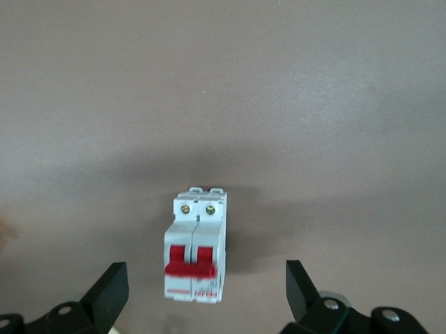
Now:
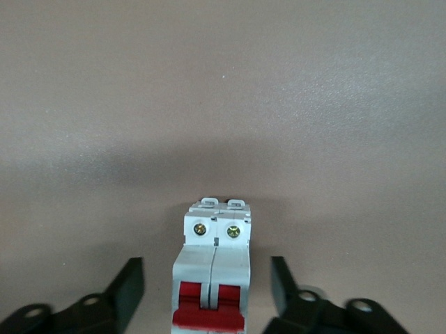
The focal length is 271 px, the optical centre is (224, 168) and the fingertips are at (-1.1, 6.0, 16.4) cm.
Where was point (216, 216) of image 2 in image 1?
[198, 199]
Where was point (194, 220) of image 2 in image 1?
[181, 202]
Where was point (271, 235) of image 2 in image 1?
[245, 215]
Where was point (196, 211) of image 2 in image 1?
[183, 196]
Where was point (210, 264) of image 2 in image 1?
[191, 232]
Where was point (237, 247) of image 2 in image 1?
[214, 222]
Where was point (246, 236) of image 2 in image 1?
[220, 214]
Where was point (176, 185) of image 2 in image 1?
[169, 178]
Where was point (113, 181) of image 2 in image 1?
[119, 176]
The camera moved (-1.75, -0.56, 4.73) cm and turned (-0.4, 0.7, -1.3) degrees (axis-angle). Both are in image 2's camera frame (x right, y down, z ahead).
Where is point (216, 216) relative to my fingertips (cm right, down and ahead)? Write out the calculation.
Match in image 1: (198, 199)
Lens distortion: small
With the camera's turn undone = (198, 199) rotated by (0.4, -0.7, 1.3) degrees = (194, 196)
Parallax in x = 194 - 216 = -22 px
Pixels from centre = 194 - 224 = -30 px
Depth = (focal length * move right - pixels from centre * move ahead) / parallax = (271 * (-1.75) - (-30) * 4.73) / (-22) = (-474.25 - (-141.9)) / (-22) = -332.35 / (-22) = 15.1 cm
Right of the camera = (x - centre x) * depth / focal length = (216 - 224) * 15.1 / 271 = -0.4 cm
Down from the camera = (y - centre y) * depth / focal length = (216 - 168) * 15.1 / 271 = 2.7 cm
Offset = (right, down, depth) - fingertips = (-0.4, 2.7, 15.1) - (-1.1, 6.0, 16.4) = (0.7, -3.3, -1.3) cm
Between the fingers? no
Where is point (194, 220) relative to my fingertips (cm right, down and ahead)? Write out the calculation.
Match in image 1: (181, 202)
Lens distortion: small
With the camera's turn undone = (181, 202) rotated by (0.4, -0.7, 1.3) degrees = (177, 199)
Parallax in y = 199 - 220 = -21 px
Pixels from centre = 199 - 168 = 31 px
Depth = (focal length * move down - pixels from centre * move ahead) / parallax = (271 * (-0.56) - 31 * 4.73) / (-21) = (-151.76 - 146.63) / (-21) = -298.39 / (-21) = 14.2 cm
Right of the camera = (x - centre x) * depth / focal length = (194 - 224) * 14.2 / 271 = -1.6 cm
Down from the camera = (y - centre y) * depth / focal length = (220 - 168) * 14.2 / 271 = 2.7 cm
Offset = (right, down, depth) - fingertips = (-1.6, 2.7, 14.2) - (-1.1, 6.0, 16.4) = (-0.5, -3.3, -2.2) cm
Between the fingers? no
